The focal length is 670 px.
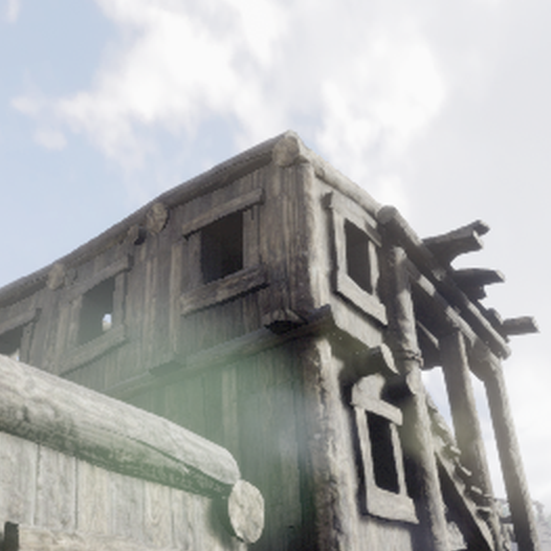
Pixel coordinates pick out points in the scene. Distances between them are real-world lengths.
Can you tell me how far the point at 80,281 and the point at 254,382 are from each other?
433 centimetres

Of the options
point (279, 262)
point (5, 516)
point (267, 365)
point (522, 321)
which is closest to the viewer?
point (5, 516)

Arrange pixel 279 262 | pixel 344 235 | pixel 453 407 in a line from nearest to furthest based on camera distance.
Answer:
pixel 279 262 < pixel 344 235 < pixel 453 407

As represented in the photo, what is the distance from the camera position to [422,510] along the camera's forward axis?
7839 millimetres

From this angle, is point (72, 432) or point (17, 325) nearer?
point (72, 432)

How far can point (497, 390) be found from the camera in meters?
12.8

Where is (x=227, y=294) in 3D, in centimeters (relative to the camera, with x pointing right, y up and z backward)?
(-55, -28, -850)

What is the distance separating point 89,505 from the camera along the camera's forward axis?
12.0 feet

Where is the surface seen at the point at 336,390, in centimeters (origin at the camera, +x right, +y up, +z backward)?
(69, -129, -744)

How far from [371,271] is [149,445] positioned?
5993mm

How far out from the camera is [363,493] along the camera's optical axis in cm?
685

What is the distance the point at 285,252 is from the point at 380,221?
2.37 metres

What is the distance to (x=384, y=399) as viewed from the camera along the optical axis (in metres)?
8.53

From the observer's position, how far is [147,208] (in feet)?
34.3

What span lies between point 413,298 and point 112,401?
7.18 meters

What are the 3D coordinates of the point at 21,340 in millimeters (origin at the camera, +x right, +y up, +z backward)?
(-3857, -1103, -11143)

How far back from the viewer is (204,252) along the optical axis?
366 inches

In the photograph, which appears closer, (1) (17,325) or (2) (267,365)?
(2) (267,365)

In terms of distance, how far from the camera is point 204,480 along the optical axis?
14.3 feet

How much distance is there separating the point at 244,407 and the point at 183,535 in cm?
349

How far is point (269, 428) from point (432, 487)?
2449 mm

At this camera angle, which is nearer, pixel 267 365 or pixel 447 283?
pixel 267 365

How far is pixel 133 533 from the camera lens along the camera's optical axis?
378 centimetres
